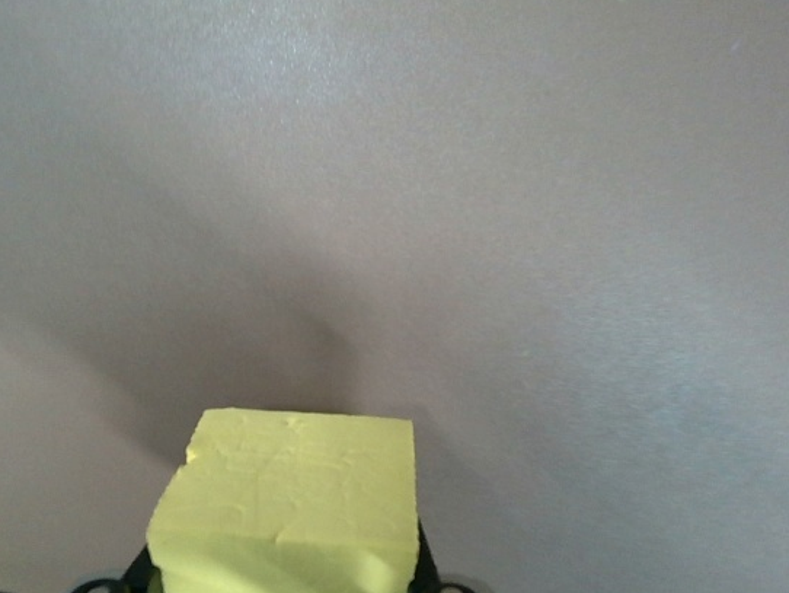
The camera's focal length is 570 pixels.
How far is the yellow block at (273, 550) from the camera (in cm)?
12.4
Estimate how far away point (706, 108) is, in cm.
17.2
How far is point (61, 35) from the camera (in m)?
0.186
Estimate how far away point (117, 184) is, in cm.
19.7
